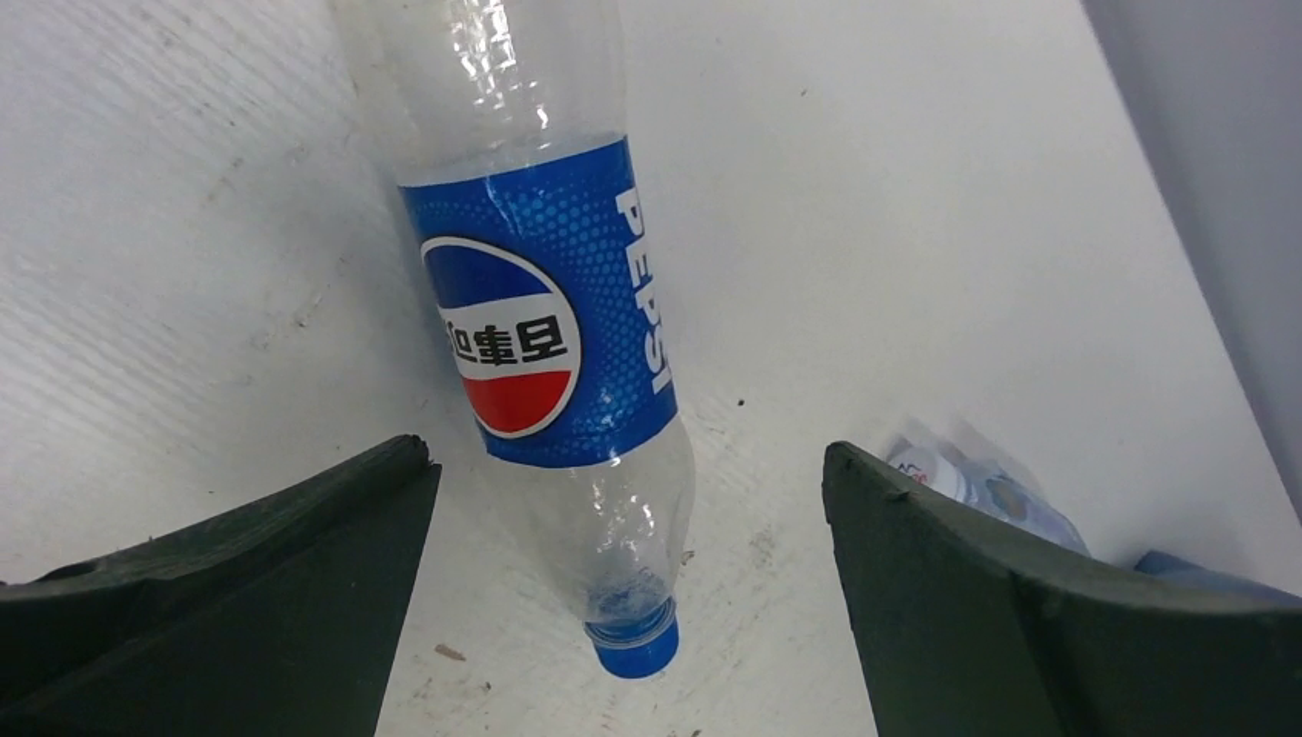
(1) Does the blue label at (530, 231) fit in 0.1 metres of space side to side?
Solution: yes
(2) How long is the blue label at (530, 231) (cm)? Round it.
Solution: 7 centimetres
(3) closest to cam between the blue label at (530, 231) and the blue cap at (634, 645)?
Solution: the blue label
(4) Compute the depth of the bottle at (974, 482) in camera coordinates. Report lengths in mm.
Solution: 281 millimetres
